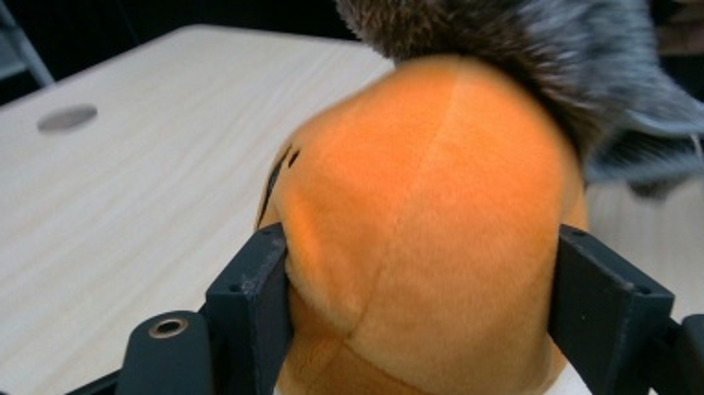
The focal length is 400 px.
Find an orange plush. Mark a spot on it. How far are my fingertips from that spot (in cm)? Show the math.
Where the fingertips would meet: at (416, 247), depth: about 11.4 cm
Orange plush: at (427, 191), depth: about 7.7 cm
Ahead = object depth - fingertip depth = 7.7 - 11.4 = -3.7 cm
Right of the fingertips: about -0.1 cm
Down from the fingertips: about -1.3 cm
Distance = sqrt(ahead^2 + right^2 + down^2) = sqrt((-3.7)^2 + (-0.1)^2 + (-1.3)^2) = 3.9 cm
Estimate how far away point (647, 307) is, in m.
0.067
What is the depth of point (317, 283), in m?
0.079
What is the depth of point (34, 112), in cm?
38.0
